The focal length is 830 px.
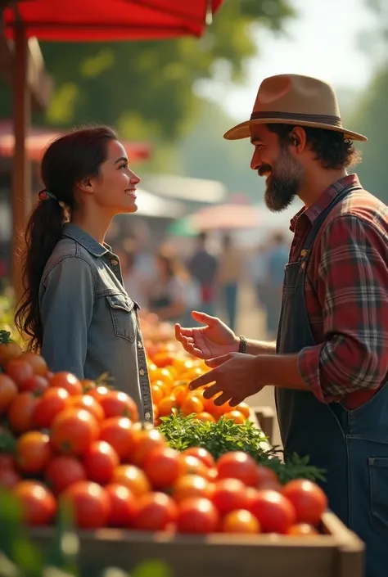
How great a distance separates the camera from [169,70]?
72.9 ft

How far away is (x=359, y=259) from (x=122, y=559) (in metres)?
1.28

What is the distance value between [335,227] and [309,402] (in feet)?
2.06

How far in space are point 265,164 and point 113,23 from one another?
3.82m

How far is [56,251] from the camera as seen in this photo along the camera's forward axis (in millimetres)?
3178

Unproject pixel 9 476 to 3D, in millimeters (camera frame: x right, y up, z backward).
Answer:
(-440, -449, -1982)

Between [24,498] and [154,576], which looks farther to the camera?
[24,498]

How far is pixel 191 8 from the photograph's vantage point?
532cm

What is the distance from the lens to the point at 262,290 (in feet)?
58.0

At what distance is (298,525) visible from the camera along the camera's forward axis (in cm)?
198

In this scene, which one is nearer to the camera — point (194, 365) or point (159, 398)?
point (159, 398)

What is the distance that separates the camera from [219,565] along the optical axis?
1.79m

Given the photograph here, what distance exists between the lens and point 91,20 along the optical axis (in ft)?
21.4

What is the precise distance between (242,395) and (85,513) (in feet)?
3.46

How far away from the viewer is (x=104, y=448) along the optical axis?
6.77ft

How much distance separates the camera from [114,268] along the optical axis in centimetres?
349

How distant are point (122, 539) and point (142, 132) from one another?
26305 millimetres

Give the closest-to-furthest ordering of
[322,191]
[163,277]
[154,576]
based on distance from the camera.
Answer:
[154,576]
[322,191]
[163,277]

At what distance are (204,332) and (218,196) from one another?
64603 millimetres

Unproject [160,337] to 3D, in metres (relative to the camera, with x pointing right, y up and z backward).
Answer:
(-0.27, -0.40, -6.80)

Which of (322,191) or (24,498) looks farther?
(322,191)

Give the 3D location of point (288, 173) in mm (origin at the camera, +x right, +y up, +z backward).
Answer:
(351, 426, -3088)

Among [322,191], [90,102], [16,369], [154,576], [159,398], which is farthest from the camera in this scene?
[90,102]
